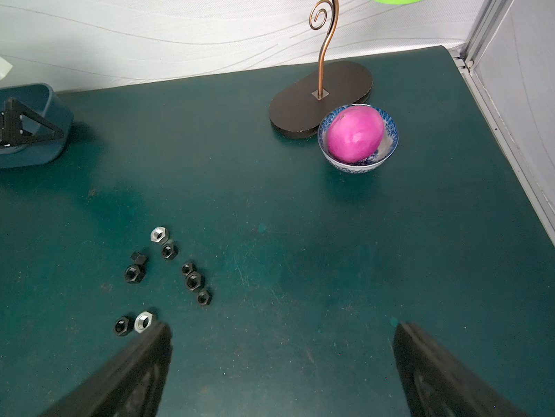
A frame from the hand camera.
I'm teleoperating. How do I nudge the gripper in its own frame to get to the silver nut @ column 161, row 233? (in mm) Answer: It's 194 millimetres to the left, 125 millimetres down and 260 millimetres forward in the gripper's frame.
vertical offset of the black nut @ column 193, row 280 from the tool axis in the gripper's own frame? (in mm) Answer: The up/down move of the end effector in its own frame that lines it up with the black nut @ column 193, row 280 is 157 millimetres down.
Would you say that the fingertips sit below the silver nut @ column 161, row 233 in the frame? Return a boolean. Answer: True.
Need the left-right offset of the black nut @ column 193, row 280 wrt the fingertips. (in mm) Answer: Roughly 124 millimetres to the left.
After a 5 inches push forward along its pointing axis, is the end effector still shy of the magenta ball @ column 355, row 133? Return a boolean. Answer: true
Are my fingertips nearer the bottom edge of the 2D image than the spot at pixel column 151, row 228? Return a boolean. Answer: True.
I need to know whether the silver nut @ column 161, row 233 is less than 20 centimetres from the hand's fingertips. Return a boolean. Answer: false
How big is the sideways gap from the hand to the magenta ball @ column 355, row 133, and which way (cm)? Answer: Just about 10.9 centimetres to the right.
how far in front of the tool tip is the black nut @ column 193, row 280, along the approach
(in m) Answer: I'd say 0.195 metres.
